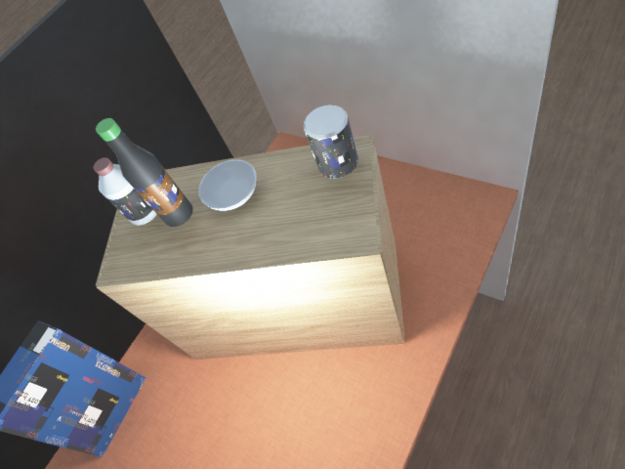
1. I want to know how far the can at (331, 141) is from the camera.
0.775 m
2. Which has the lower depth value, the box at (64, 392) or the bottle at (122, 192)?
The bottle
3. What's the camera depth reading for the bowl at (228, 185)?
0.909 m
